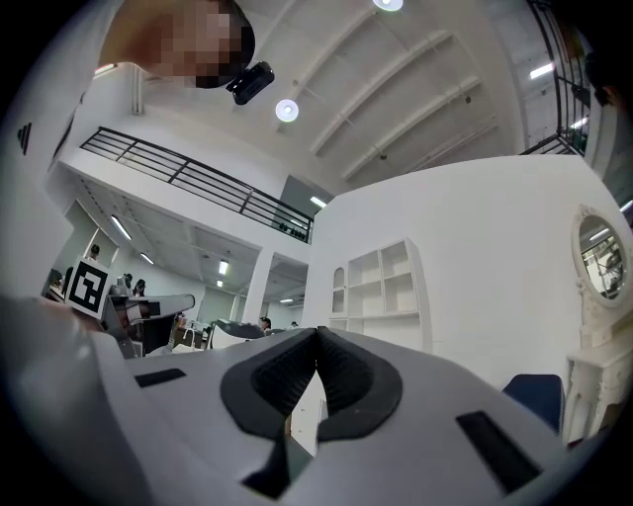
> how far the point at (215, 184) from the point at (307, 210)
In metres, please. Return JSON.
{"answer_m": 3.320}
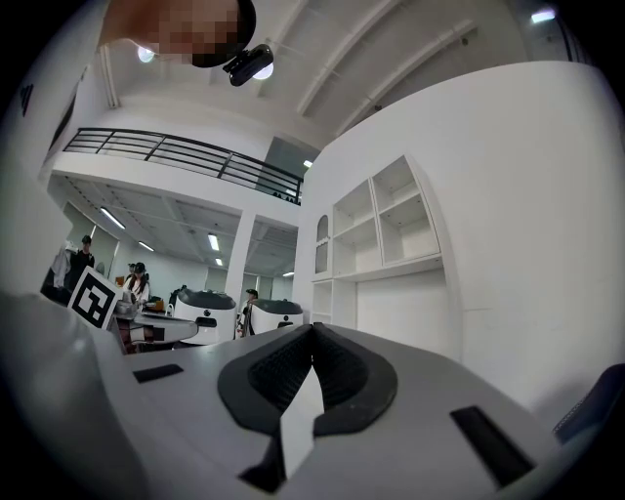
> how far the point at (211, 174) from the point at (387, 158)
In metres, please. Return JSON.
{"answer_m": 2.789}
